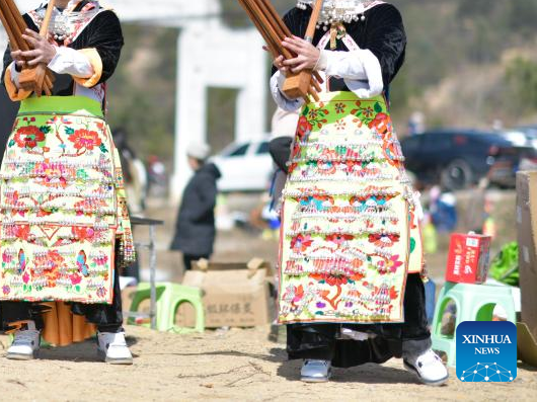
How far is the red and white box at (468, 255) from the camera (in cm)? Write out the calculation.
Opposite edges: (467, 232), (467, 283)
Actual size ≈ 24.0 cm
Size in the image = 283 - 232 = 51 px
Focal length ≈ 2670 px
Distance from the camera = focal length * actual size / size in the image = 2670 * 24.0 / 51 = 1256.5 cm
